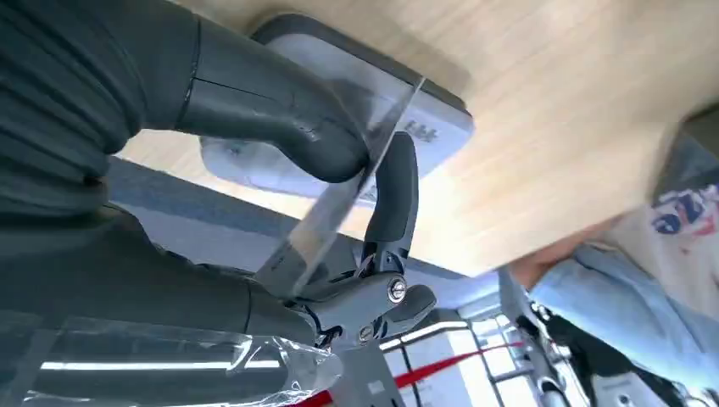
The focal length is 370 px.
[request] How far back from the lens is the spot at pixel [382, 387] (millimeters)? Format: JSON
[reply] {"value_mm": 1051}
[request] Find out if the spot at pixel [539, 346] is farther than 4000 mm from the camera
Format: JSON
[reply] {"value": false}
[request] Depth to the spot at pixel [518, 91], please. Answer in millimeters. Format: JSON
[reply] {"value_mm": 217}
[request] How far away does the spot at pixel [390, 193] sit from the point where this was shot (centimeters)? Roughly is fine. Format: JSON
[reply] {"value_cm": 13}
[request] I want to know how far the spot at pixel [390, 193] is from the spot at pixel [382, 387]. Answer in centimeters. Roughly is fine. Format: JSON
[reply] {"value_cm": 106}
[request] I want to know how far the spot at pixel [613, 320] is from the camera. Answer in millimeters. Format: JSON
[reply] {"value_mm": 614}
